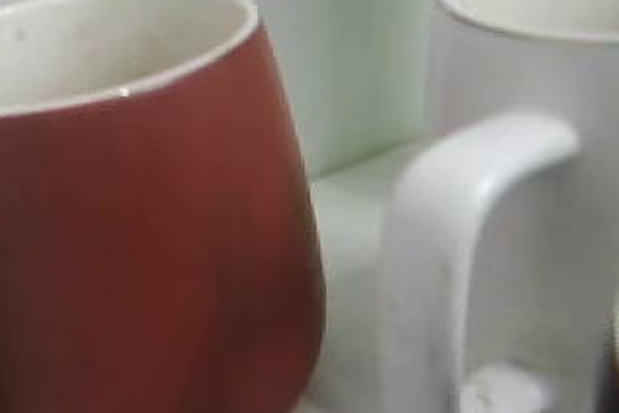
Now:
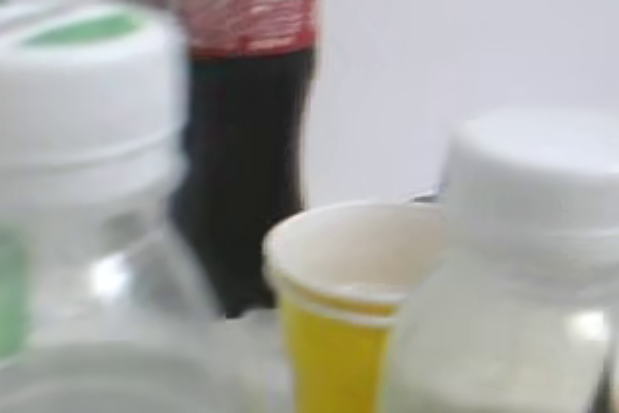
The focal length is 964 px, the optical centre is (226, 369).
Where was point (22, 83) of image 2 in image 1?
out of view
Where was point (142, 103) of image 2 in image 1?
out of view
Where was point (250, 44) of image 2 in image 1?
out of view
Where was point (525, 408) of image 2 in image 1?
out of view
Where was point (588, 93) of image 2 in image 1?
out of view
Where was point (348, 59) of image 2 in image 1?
out of view
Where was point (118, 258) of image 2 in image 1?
out of view
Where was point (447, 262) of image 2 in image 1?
out of view
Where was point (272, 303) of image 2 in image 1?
out of view
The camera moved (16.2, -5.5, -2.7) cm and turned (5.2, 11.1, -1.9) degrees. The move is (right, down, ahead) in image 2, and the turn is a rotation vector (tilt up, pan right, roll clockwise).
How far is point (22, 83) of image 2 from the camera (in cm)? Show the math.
In image 1: out of view, so can't triangulate
Depth ≈ 10.5 cm
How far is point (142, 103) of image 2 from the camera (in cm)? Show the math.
In image 1: out of view, so can't triangulate
Depth ≈ 11.1 cm
